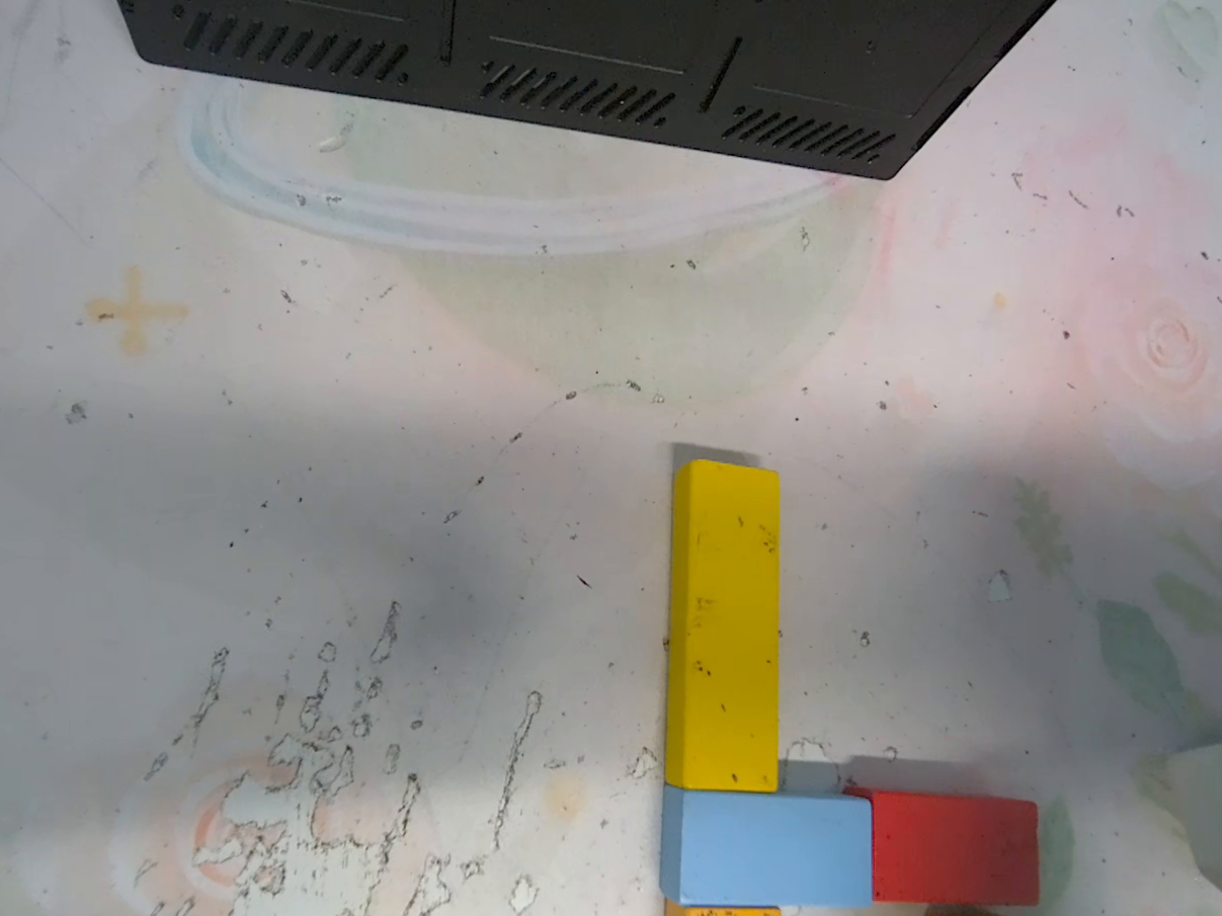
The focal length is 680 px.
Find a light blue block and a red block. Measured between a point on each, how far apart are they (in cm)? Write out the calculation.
Light blue block: pixel (749, 851), depth: about 18.9 cm
Red block: pixel (952, 843), depth: about 20.5 cm
Gap in the image plane: about 6.5 cm
Depth gap = 20.5 - 18.9 = 1.6 cm
Distance = sqrt(gap in the image plane^2 + depth gap^2) = sqrt(6.5^2 + 1.6^2) = 6.7 cm
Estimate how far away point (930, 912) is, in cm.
21.5
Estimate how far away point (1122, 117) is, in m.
0.293
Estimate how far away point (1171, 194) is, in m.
0.294
